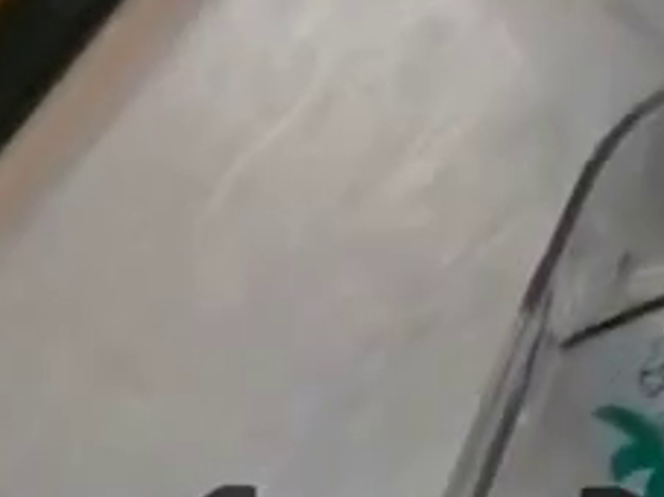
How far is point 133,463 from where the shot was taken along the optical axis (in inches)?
9.83

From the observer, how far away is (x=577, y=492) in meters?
0.232

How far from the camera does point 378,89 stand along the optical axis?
0.848ft

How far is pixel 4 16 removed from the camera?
0.266 m

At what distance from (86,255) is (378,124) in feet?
0.286

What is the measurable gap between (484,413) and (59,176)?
0.133 m

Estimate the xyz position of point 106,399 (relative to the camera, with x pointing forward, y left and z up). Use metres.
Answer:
(0.254, 0.061, -0.041)

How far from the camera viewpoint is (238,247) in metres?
0.256

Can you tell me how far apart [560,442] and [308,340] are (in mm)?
70

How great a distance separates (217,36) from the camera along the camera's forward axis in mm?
268

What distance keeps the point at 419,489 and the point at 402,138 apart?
0.092 metres

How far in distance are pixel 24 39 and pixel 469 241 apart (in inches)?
5.21

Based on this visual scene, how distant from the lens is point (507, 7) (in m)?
0.257

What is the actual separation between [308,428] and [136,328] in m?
0.054

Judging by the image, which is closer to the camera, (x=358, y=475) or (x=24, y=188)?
(x=358, y=475)

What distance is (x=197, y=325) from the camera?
254 mm

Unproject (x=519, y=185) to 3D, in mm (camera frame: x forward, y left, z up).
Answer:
(248, -48, 16)

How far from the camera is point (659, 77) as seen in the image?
0.248m

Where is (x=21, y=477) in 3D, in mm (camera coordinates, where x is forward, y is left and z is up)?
(253, 84, -63)
